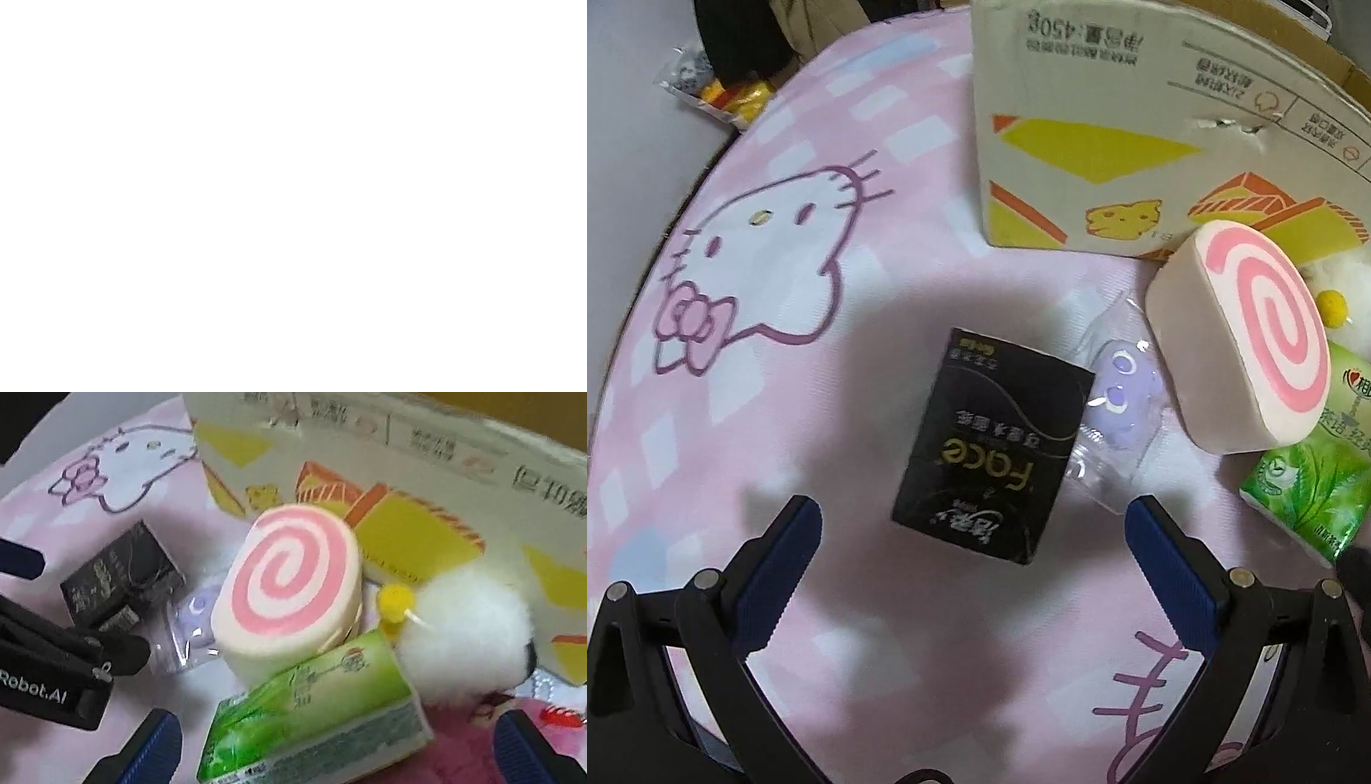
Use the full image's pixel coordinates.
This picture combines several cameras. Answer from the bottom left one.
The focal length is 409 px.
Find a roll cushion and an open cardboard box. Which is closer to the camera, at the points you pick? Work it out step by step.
Roll cushion: pixel (286, 591), depth ≈ 15.9 cm
Open cardboard box: pixel (439, 451), depth ≈ 12.9 cm
Compare the depths: 12.9 < 15.9
Answer: open cardboard box
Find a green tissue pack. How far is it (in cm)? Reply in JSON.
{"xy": [312, 742], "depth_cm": 11.6}
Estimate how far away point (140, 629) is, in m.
0.203
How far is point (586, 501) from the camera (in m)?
0.108
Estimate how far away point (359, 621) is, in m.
0.179
